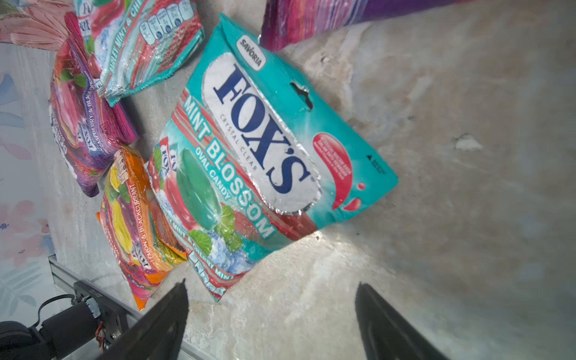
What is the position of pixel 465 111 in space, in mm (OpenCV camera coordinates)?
(80, -27, 83)

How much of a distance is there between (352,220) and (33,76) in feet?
1.890

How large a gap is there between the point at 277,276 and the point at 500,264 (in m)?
0.116

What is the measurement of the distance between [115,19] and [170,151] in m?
0.096

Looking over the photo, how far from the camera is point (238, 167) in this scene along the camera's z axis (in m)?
0.113

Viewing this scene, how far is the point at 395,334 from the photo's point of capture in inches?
2.63

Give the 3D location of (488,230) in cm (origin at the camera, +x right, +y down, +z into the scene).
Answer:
(9.1, 2.0, 8.5)

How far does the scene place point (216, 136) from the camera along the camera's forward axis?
0.390ft

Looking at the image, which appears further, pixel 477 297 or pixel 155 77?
pixel 155 77

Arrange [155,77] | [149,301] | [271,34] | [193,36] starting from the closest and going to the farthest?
[271,34] < [193,36] < [155,77] < [149,301]

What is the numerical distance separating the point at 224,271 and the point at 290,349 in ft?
0.257

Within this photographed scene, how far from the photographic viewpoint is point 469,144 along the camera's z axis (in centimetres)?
8.4

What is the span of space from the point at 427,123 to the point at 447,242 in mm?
52

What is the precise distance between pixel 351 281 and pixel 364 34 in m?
0.124

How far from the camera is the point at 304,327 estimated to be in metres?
0.142

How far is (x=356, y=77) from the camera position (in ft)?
0.334

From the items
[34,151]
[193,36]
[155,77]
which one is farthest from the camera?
[34,151]

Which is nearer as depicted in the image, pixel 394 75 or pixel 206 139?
pixel 394 75

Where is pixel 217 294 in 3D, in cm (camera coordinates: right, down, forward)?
(-4.3, 8.3, 15.8)

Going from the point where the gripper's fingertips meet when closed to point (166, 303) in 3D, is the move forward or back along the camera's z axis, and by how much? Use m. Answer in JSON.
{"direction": "back", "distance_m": 0.021}

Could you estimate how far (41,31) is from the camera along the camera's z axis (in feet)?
0.700

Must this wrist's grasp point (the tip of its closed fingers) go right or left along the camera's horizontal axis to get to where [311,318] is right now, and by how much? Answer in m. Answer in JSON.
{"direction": "right", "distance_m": 0.028}

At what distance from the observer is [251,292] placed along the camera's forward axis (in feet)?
0.538

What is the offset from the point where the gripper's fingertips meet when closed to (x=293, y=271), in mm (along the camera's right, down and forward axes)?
(15, 9, 46)

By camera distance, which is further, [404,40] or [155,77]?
[155,77]

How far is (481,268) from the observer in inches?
3.47

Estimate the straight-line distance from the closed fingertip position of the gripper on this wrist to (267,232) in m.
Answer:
0.029
